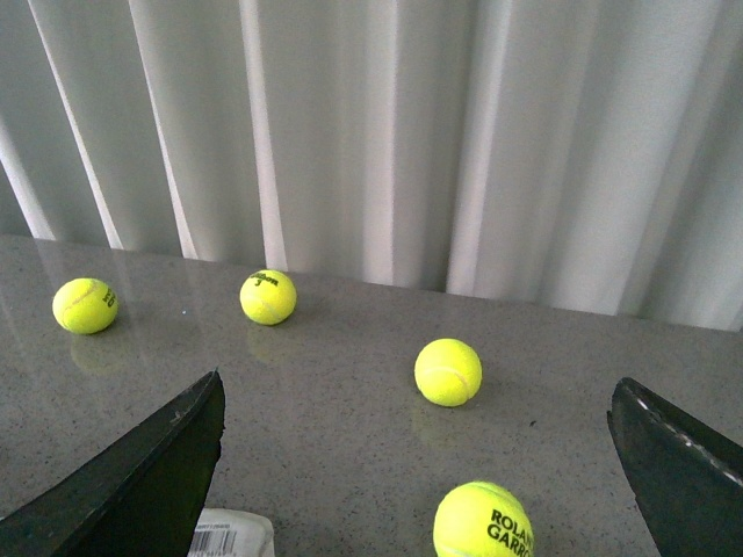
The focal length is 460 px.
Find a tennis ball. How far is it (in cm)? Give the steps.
Position in the image: (447, 366)
Opposite edges: (448, 339), (448, 406)
Span in pixels = 406 - 339 = 67 px
Real span ≈ 6.7 cm
Depth = focal length × real span / span in pixels = 460 × 6.7 / 67 = 46.0 cm
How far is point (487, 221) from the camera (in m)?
0.59
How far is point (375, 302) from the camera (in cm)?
65.1
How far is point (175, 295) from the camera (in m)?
0.65
